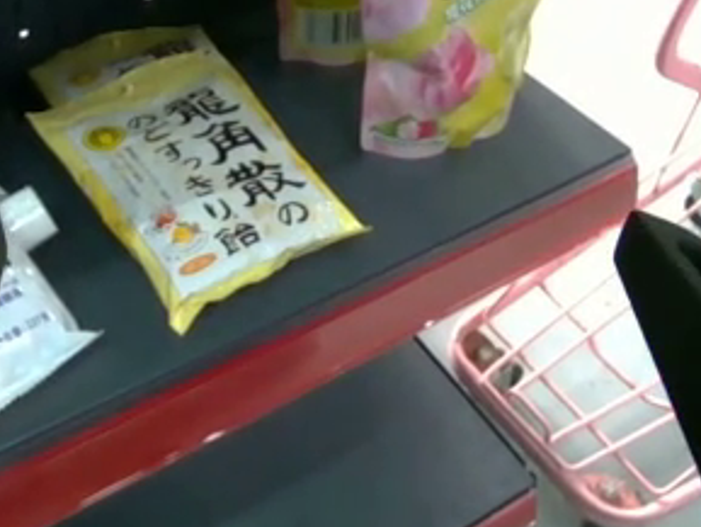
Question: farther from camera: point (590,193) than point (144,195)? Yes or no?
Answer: Yes.

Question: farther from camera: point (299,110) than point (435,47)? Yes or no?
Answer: Yes.

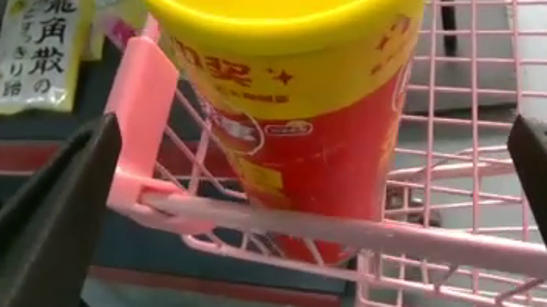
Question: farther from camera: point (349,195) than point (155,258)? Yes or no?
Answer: No.

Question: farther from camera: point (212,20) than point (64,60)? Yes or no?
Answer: No.

